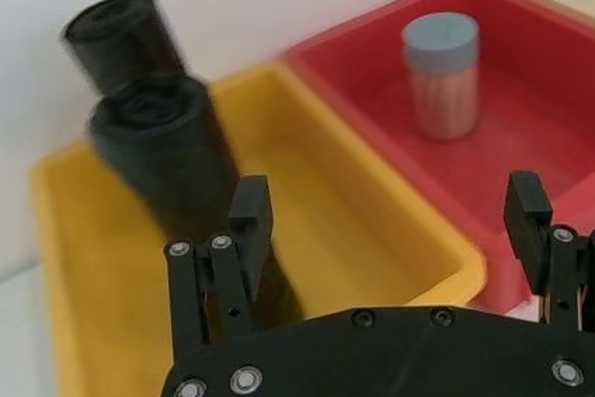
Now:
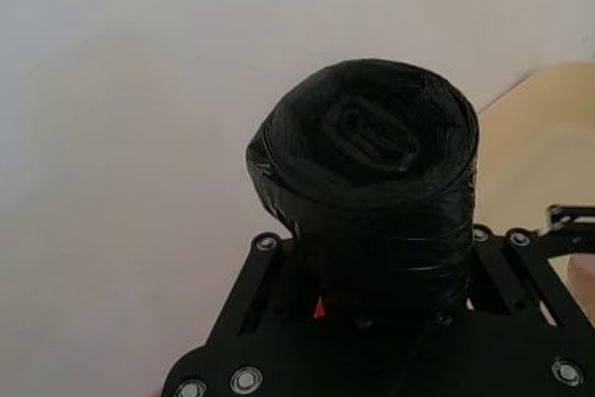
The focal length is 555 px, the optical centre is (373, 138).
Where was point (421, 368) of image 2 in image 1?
on the gripper
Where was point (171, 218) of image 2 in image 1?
out of view
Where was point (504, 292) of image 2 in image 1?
on the gripper
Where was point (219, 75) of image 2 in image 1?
out of view
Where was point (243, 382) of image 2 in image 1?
on the gripper
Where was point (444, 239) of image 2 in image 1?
on the gripper
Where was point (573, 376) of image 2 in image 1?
on the gripper
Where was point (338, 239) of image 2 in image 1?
on the gripper
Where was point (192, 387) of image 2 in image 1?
on the gripper
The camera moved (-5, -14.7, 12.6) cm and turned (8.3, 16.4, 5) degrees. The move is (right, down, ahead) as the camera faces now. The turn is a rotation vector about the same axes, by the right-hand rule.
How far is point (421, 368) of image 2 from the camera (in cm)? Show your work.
Same point in image 1: it moves with the camera, so can't triangulate
Depth ≈ 10.7 cm
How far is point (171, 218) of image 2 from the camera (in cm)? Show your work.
Same point in image 1: out of view, so can't triangulate
Depth ≈ 26.2 cm
